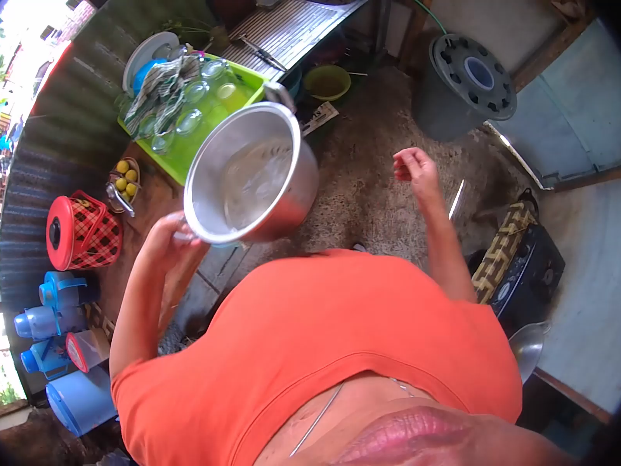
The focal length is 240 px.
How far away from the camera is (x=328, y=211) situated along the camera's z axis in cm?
140.6

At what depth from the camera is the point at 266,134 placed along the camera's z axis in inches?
17.86

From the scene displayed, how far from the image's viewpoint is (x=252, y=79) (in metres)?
0.523

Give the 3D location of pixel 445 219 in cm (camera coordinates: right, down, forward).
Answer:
(22.5, -2.1, 35.3)

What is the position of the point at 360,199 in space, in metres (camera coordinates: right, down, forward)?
(0.297, -0.194, 1.380)

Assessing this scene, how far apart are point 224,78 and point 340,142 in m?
0.977

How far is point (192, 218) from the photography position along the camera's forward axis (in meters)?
0.364

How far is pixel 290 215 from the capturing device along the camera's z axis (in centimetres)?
34.0

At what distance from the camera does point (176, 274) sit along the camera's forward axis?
0.589m

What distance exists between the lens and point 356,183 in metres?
1.391

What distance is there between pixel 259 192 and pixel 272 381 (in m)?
0.347

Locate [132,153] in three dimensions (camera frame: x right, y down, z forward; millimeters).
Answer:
(-598, -266, 610)

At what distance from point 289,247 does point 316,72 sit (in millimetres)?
1001

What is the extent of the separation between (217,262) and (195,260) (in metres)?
0.650

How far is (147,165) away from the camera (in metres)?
0.598

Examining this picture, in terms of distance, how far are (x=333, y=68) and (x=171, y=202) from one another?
0.996 meters

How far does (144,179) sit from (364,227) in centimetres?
113.9

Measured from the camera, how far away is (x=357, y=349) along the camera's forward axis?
0.600 feet
